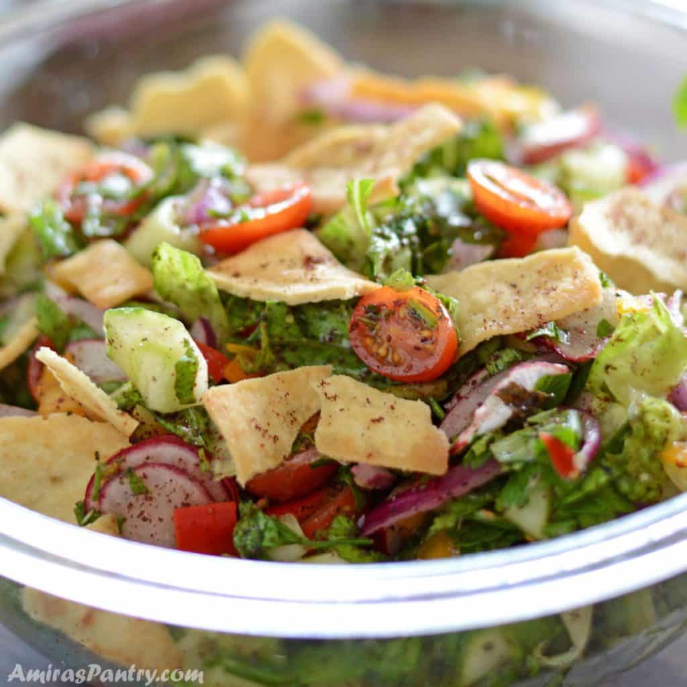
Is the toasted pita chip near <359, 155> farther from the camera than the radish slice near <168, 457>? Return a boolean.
True
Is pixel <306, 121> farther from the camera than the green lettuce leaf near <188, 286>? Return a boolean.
True
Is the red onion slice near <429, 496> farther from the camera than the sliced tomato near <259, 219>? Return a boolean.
False
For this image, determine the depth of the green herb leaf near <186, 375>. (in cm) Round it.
Approximately 29 centimeters
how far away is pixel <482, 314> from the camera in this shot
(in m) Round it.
Approximately 0.30 meters
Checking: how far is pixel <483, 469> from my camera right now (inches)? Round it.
Approximately 11 inches
